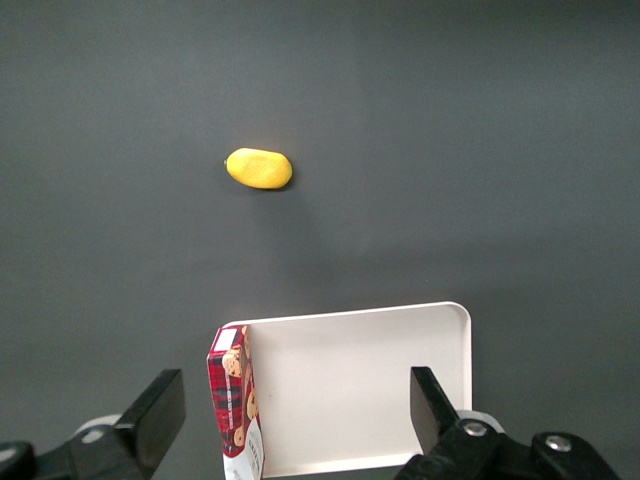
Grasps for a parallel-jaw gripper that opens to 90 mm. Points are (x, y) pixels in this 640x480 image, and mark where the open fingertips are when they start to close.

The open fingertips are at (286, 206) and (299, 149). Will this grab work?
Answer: No

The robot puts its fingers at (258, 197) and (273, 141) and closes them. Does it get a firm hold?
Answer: Yes

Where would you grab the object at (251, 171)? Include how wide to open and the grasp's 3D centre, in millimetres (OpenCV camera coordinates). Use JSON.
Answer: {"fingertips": [[256, 194], [264, 143]], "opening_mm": 69, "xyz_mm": [-84, -102, 520]}

